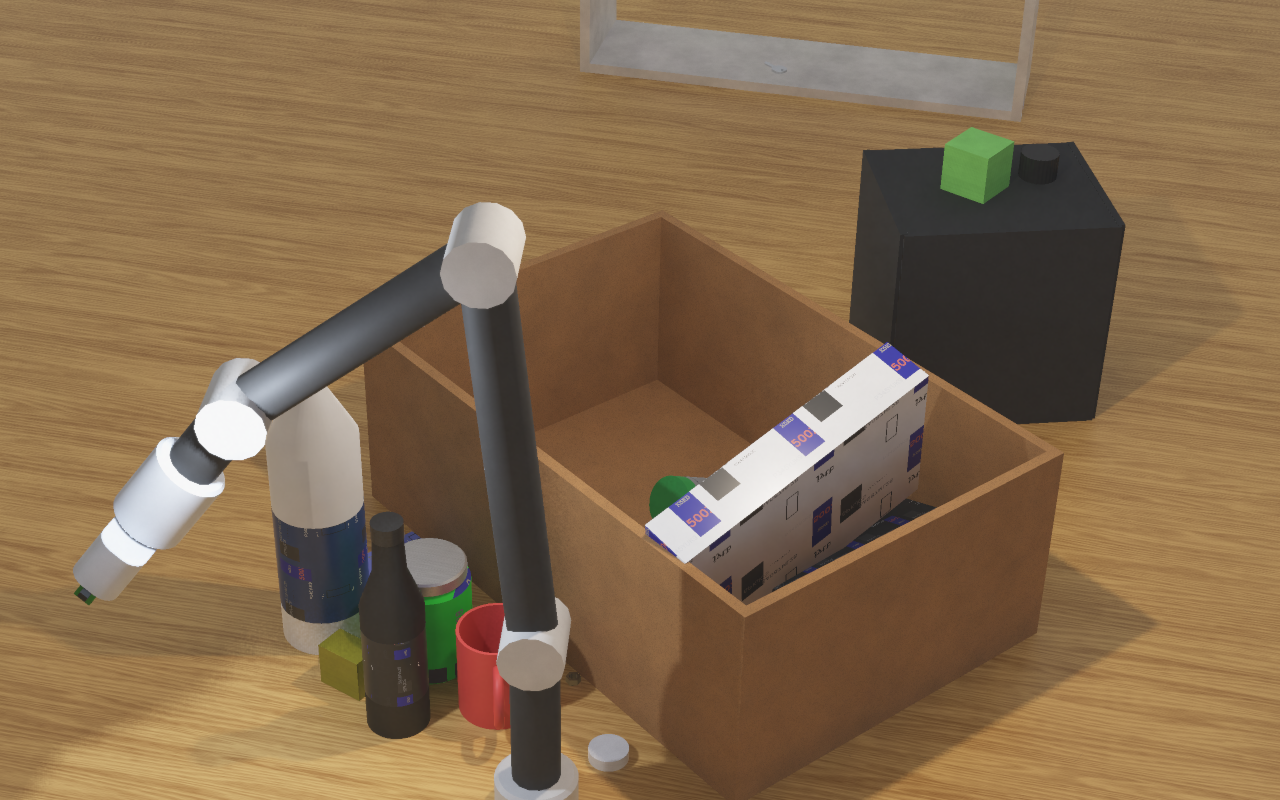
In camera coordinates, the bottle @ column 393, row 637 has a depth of 1.94 m.
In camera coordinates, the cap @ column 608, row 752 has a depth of 1.98 m.
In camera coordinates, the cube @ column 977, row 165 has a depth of 2.36 m.
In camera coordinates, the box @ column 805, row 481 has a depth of 1.95 m.
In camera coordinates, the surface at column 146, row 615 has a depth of 2.16 m.
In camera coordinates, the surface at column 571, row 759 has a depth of 1.99 m.
